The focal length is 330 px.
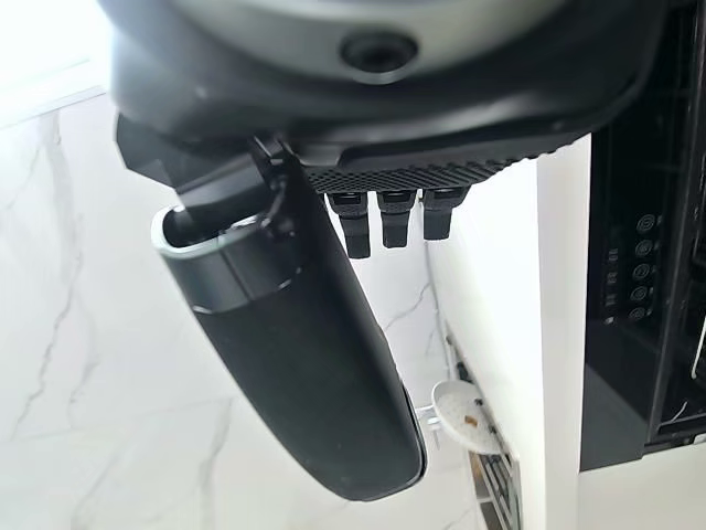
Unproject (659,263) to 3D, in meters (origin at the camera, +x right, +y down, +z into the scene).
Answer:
(0.305, -0.013, 0.327)

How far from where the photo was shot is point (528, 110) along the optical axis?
0.181ft

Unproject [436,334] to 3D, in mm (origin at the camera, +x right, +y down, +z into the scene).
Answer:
(223, 150, 861)

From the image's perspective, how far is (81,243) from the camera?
70.0 centimetres

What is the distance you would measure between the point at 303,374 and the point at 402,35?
6.3 cm

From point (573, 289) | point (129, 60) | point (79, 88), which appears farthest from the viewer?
point (79, 88)

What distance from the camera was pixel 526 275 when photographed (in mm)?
298

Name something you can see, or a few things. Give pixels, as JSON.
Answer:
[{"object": "white plate", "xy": [460, 404]}, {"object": "white marbled wall", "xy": [88, 364]}, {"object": "dark dishwasher", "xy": [640, 254]}]

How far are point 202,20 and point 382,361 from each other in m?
0.073

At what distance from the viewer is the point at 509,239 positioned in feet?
1.022

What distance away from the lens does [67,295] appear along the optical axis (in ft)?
2.377

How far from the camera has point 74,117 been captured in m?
0.641

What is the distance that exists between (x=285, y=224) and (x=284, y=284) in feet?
0.037

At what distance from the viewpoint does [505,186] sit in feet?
0.953

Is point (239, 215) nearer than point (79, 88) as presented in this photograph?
Yes

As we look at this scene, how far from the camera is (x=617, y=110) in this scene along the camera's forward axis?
6.1 cm

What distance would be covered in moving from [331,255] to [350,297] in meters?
0.011

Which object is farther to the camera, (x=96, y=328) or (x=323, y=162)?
(x=96, y=328)
